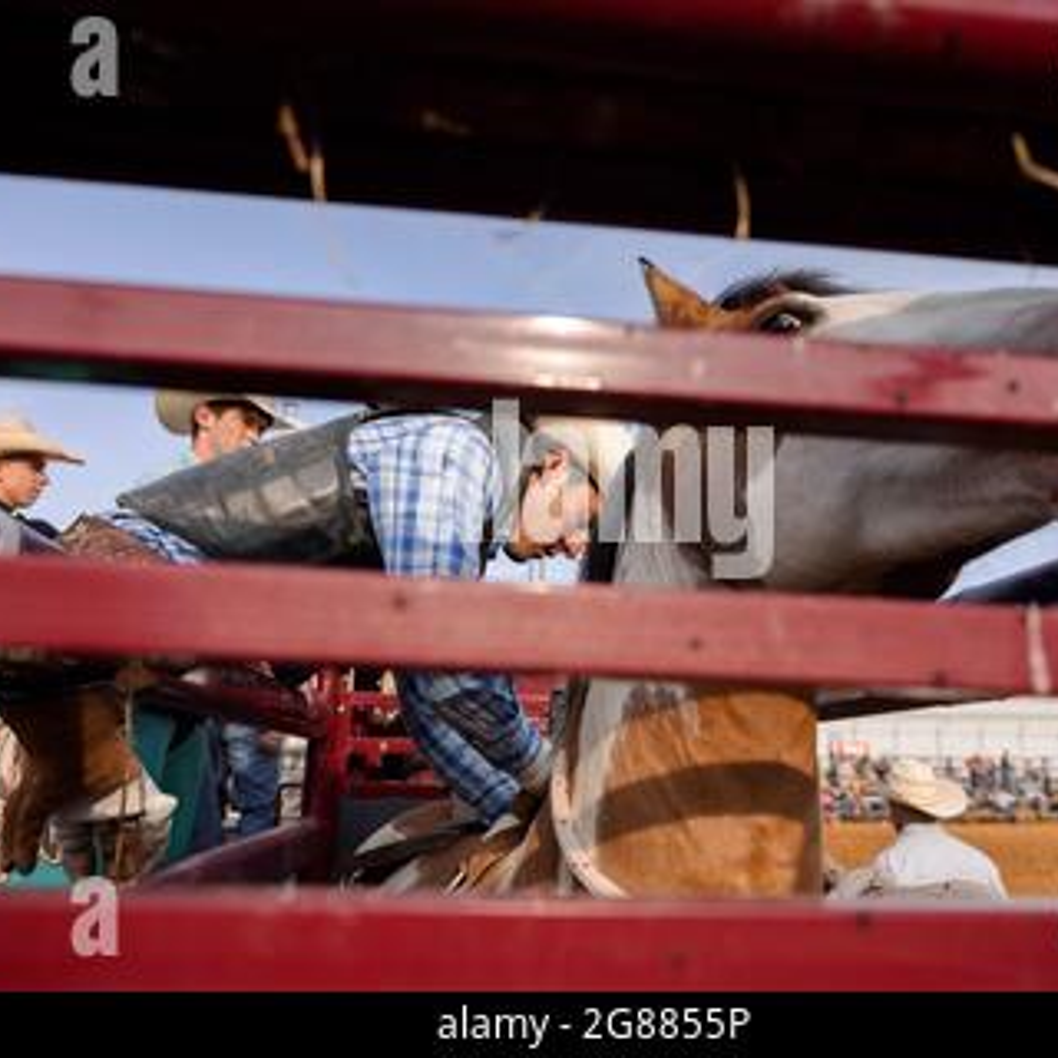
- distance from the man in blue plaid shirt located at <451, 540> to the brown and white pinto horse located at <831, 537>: 2.3 feet.
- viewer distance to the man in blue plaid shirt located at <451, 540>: 6.5 feet.
